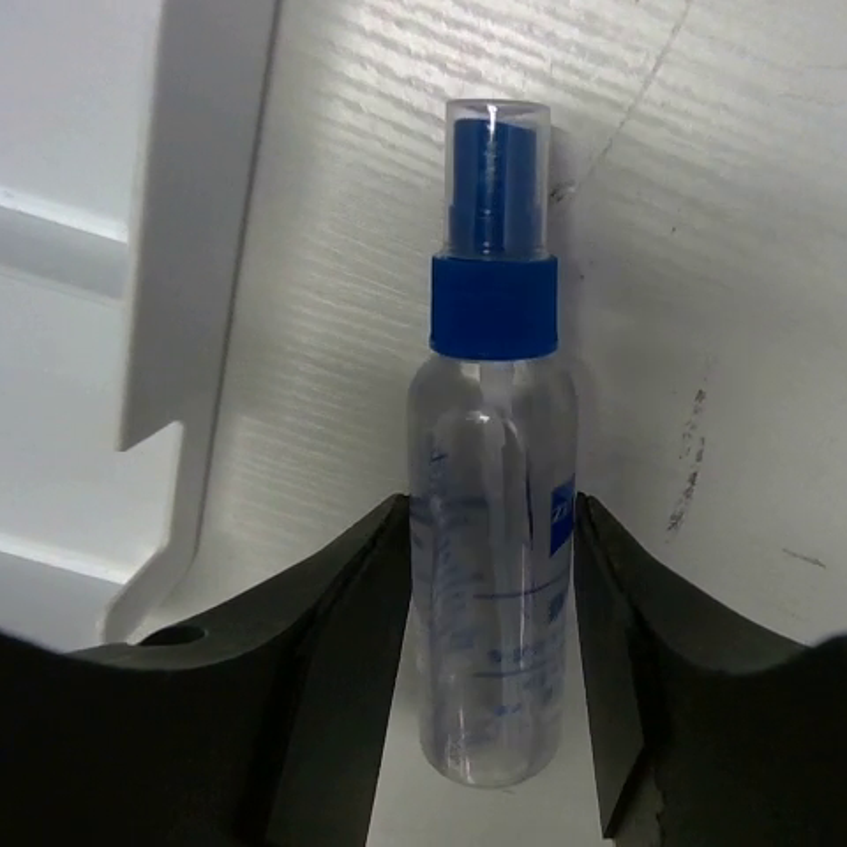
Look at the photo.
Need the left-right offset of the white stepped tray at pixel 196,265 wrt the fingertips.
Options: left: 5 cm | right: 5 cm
left: 5 cm
